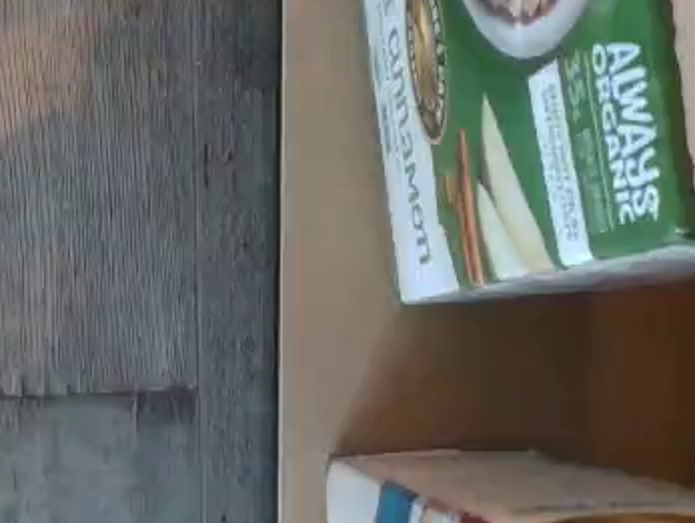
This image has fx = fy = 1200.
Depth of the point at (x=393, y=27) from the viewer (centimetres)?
33.4 centimetres
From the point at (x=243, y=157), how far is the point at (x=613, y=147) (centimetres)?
27.6 centimetres
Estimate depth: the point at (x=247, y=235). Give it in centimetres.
45.7 centimetres
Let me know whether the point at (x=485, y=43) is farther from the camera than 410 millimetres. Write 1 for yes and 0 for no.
0
